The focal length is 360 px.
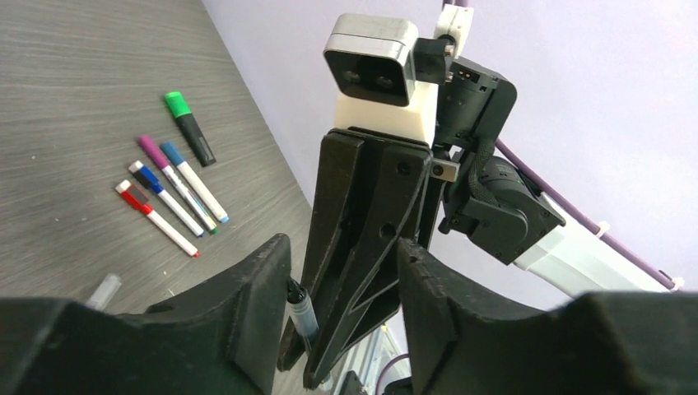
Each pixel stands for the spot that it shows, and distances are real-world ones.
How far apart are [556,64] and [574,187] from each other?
214mm

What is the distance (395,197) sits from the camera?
17.9 centimetres

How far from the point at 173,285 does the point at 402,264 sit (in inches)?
12.88

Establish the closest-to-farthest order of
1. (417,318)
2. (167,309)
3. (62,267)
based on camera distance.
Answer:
(167,309)
(417,318)
(62,267)

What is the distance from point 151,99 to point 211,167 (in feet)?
0.37

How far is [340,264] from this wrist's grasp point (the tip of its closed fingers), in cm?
5.1

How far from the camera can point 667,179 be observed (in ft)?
1.93

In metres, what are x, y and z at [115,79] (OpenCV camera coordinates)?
(-0.272, -0.140, 0.410)

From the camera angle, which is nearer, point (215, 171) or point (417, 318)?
point (417, 318)

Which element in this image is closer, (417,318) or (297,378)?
(417,318)

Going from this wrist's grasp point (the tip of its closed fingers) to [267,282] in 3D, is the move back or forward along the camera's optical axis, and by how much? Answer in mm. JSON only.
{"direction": "back", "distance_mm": 46}

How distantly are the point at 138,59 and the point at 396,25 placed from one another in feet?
1.40

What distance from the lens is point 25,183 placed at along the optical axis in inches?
11.35

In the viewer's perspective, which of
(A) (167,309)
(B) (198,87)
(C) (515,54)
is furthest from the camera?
(C) (515,54)

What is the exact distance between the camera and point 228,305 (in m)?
0.08

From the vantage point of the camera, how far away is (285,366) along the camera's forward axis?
17.2 centimetres

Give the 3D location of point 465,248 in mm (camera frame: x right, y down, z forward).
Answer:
(233, 98, 709)

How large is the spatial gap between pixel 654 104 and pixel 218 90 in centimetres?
71.1

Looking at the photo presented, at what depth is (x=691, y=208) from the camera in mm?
593

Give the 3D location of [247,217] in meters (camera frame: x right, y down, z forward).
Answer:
(-0.150, 0.027, 0.527)

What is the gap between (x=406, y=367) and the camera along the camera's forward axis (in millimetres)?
819

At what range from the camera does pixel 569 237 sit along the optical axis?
10.84 inches

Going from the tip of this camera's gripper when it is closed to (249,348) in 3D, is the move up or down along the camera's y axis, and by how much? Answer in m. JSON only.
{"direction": "down", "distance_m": 0.018}

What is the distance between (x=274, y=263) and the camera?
0.11m

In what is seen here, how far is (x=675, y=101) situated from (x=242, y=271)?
0.73 meters

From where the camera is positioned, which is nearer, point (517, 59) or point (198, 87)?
point (198, 87)

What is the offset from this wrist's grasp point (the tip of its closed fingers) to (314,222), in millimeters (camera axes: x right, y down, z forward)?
(-16, -5, 43)
